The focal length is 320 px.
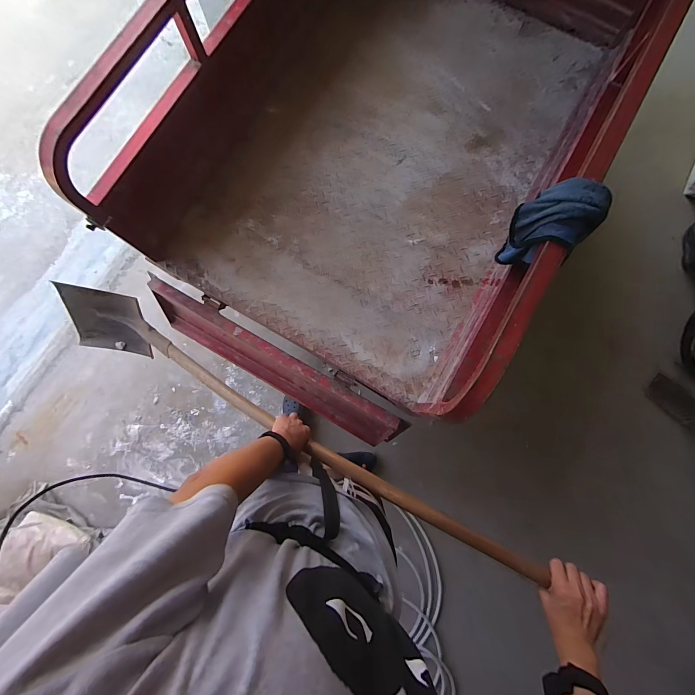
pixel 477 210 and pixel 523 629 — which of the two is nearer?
pixel 477 210

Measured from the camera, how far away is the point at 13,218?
177.5cm

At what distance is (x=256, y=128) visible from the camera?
1098 millimetres

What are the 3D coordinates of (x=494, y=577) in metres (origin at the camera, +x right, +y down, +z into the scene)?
(0.621, 0.976, 1.376)

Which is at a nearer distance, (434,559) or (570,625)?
(570,625)

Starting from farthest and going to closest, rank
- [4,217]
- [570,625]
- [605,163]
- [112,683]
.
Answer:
[4,217] → [605,163] → [570,625] → [112,683]

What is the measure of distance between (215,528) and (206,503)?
22mm

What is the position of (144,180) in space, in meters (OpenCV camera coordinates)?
(-0.576, -0.474, 0.919)

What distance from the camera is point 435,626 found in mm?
1453

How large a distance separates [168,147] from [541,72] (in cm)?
130.7

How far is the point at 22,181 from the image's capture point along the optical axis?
183.0cm

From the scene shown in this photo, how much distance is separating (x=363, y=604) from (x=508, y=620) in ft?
4.762

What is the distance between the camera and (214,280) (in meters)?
1.033

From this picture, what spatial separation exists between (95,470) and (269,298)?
1.240m

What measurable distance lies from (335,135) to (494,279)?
0.741m

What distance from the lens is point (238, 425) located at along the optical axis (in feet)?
5.067

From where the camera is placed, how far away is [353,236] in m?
1.064

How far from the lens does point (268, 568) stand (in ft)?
1.005

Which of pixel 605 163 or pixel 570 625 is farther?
pixel 605 163

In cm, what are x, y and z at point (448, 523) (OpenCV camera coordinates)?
(19.5, 34.2, 62.9)

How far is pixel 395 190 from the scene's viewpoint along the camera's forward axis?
3.575 ft

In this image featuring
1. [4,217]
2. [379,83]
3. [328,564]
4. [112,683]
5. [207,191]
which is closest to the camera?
[112,683]

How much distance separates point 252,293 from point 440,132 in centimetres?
85.2
